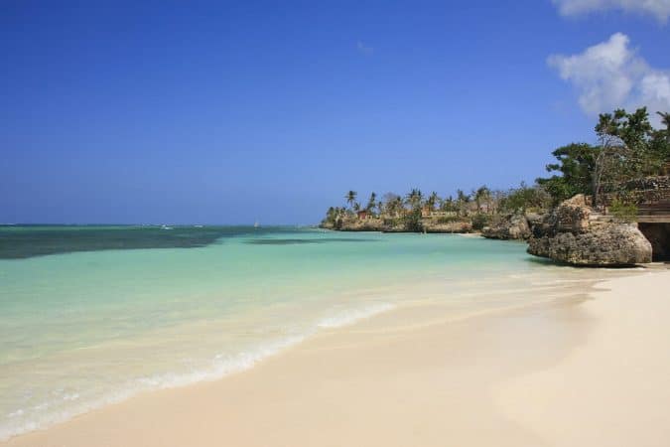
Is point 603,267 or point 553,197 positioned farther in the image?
point 553,197

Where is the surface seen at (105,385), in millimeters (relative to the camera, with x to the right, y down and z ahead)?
(-2426, 1717, 4430)

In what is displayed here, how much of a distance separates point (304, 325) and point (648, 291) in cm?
862

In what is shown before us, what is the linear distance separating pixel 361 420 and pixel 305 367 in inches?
63.5

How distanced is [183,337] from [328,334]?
2.24 metres

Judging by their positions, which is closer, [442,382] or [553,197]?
[442,382]

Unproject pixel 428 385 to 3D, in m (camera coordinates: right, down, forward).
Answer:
(0.96, 1.68, 4.32)

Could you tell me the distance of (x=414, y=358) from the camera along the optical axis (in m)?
5.31

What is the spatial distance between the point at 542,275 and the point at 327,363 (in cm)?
1176

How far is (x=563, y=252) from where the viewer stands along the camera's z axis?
18.2 metres

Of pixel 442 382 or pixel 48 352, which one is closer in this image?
pixel 442 382

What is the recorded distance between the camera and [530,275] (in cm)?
1444

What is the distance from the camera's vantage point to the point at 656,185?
25688 mm

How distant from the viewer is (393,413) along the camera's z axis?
12.0ft

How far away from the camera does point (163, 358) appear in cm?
540

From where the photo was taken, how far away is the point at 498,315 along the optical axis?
7.89m

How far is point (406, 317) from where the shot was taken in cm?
782

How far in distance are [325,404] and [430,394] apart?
3.41 feet

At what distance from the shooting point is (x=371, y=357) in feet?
17.7

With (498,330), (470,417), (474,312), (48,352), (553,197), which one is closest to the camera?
(470,417)

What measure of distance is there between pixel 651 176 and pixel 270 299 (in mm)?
31778

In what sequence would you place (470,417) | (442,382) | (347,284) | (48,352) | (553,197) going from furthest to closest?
(553,197)
(347,284)
(48,352)
(442,382)
(470,417)

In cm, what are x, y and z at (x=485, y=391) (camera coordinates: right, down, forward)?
(149, 166, 413)
